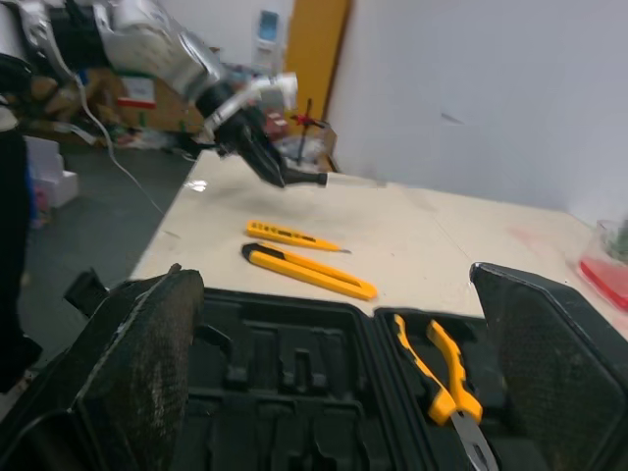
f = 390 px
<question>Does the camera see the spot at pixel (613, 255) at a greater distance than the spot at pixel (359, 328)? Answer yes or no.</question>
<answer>Yes</answer>
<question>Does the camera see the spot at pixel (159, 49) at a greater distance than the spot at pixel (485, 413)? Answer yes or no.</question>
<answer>Yes</answer>
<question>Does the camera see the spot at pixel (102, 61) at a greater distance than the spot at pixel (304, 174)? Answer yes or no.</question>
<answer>No</answer>
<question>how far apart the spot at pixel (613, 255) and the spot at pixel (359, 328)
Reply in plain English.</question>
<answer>Straight line: 46.3cm.</answer>
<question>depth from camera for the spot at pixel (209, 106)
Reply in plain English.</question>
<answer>Depth: 42.6cm.</answer>
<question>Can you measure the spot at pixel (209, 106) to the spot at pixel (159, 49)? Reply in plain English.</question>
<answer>7.3cm</answer>
